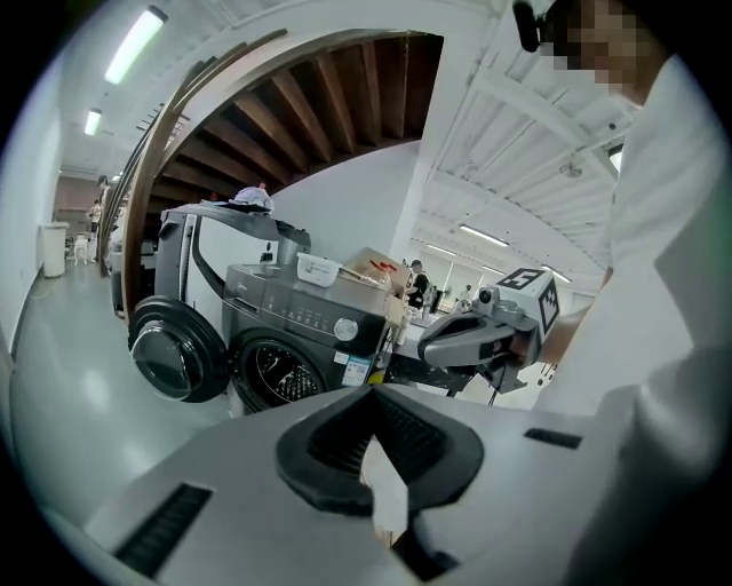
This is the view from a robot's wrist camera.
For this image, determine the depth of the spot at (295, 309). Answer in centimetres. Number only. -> 49.2
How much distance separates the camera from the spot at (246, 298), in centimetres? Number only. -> 51.5
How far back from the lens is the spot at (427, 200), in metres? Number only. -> 3.408
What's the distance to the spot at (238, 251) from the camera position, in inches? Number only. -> 28.7
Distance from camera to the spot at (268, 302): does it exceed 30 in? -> no
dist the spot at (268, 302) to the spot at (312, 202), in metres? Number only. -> 1.803
